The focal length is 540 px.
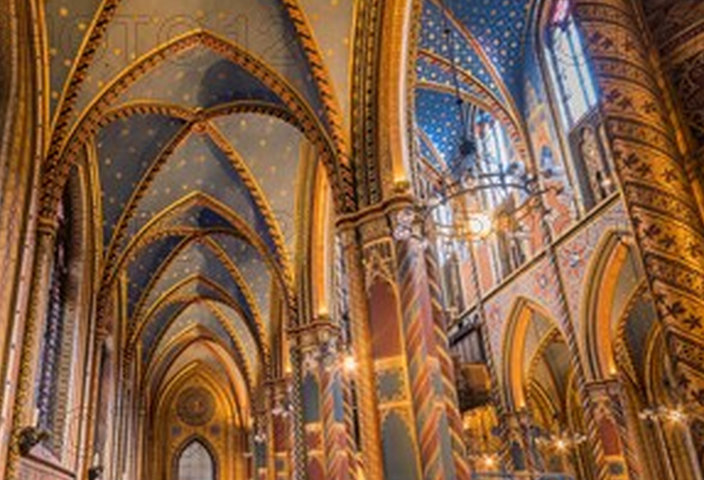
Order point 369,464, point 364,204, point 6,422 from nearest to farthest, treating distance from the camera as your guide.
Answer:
point 6,422
point 369,464
point 364,204

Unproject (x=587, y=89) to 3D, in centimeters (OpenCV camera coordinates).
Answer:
(506, -336, 1546)

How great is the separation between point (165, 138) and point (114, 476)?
379 inches

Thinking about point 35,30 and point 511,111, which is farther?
point 511,111

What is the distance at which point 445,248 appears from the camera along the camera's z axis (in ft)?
69.2

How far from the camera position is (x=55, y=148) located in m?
7.59

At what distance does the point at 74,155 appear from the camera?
7879 millimetres

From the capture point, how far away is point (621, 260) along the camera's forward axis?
14.1 m

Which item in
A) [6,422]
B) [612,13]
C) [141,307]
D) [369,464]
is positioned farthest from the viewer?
[141,307]

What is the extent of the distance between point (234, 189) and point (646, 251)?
11239 millimetres

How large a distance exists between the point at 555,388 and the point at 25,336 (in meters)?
19.2

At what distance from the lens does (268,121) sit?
11956 millimetres

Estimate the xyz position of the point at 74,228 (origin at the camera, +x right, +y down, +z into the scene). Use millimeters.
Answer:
(-5739, -282, 10165)

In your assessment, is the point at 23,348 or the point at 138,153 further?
the point at 138,153

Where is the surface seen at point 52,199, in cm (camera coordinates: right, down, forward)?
(-443, -64, 723)

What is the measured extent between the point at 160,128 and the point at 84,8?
3.62m

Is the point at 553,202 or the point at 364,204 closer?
the point at 364,204

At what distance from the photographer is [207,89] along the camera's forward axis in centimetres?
1069

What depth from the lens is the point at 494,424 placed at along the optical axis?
19317 millimetres

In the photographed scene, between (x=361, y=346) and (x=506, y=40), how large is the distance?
36.2ft

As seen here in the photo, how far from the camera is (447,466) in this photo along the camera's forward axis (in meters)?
6.41

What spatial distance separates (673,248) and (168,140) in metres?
10.3

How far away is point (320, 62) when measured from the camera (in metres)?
8.68
